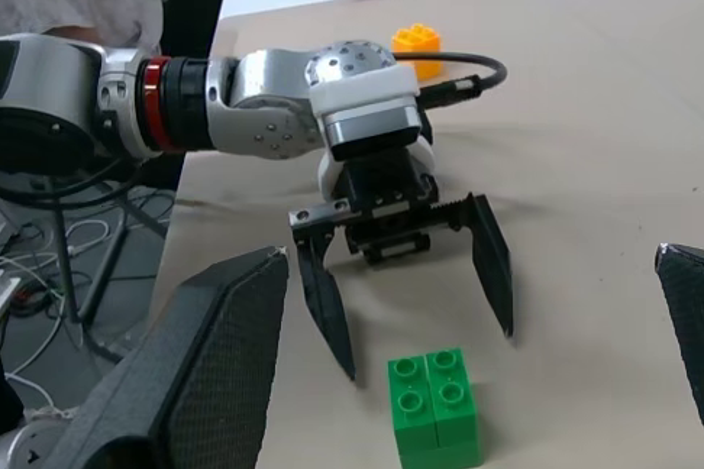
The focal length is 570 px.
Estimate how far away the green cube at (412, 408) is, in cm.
21.6
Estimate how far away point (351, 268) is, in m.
0.34
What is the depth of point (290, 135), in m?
0.34
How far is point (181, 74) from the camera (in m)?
0.34
